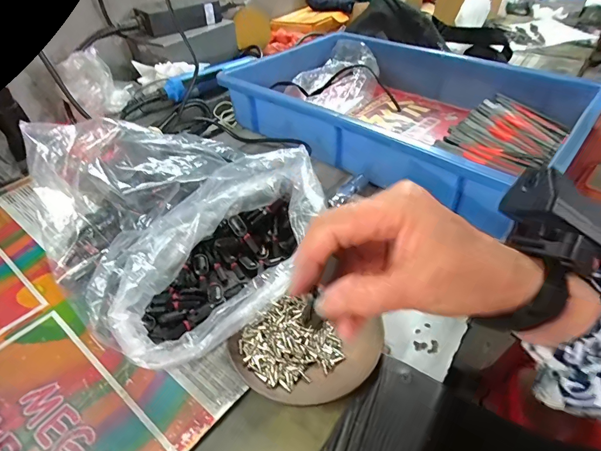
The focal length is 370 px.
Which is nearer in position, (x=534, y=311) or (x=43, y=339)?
(x=534, y=311)

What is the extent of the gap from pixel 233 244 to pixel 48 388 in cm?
17.4

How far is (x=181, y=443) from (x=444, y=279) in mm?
192

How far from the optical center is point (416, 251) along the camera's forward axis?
18.3 cm

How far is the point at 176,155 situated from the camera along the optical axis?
1.271 ft

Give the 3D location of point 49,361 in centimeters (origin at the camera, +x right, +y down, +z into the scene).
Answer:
(-19.3, 10.4, 28.1)

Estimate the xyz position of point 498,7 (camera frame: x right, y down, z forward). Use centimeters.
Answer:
(53.0, -58.4, 98.1)

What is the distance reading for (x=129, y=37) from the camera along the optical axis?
592 mm

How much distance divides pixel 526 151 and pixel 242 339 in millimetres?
391

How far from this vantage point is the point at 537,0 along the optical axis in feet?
3.406

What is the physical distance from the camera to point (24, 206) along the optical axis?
43.0 centimetres

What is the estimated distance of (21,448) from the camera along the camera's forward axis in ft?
0.776

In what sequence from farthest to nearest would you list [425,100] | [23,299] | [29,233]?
[425,100]
[29,233]
[23,299]

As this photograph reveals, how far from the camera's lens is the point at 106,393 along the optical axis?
260 millimetres

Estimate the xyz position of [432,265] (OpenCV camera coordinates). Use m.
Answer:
(0.065, 0.019, 0.179)

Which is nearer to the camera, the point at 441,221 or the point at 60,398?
the point at 441,221

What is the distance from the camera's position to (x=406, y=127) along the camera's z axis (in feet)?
1.758

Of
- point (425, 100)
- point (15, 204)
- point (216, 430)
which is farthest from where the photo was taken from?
point (425, 100)

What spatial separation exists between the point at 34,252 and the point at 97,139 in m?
0.135

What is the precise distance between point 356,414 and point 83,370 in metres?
0.202

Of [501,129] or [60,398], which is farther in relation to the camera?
[501,129]

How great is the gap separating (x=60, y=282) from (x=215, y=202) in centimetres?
15.9

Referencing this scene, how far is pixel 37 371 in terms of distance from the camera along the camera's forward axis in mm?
275
